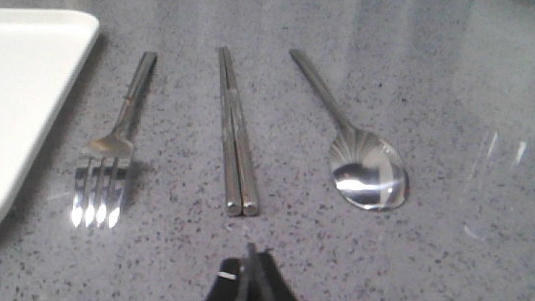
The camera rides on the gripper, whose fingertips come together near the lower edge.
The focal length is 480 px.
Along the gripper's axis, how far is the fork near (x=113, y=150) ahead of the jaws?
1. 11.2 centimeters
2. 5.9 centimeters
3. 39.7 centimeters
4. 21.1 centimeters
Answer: 1.
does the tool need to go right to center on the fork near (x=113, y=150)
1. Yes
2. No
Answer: 2.
